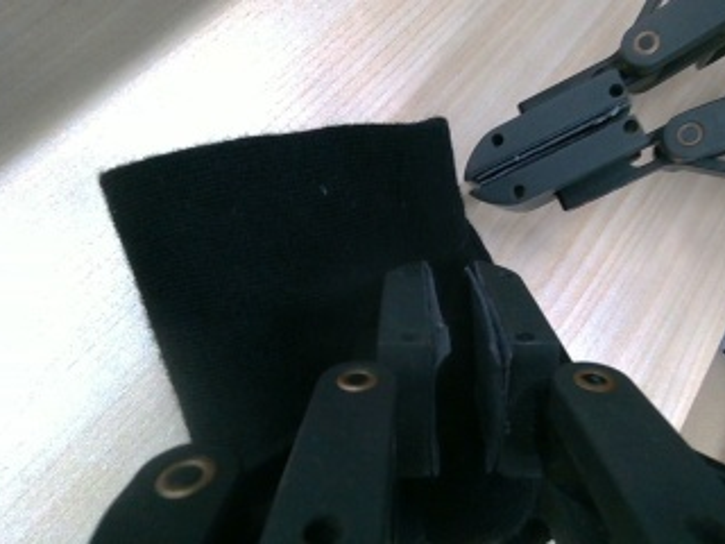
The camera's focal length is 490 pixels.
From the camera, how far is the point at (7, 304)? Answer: Estimated at 10.8 centimetres.
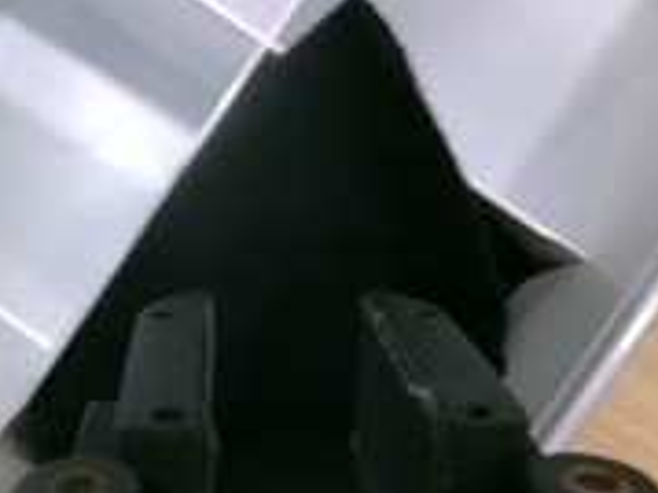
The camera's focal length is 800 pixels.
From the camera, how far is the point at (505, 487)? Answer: Estimated at 7.4 centimetres.
